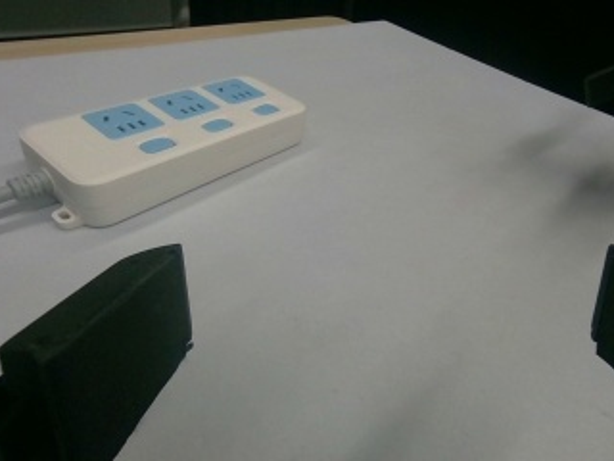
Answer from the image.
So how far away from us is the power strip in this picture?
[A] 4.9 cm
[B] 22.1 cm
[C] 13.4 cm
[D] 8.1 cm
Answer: [B]
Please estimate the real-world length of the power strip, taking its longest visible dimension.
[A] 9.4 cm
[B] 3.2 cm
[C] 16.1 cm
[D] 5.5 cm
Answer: [C]
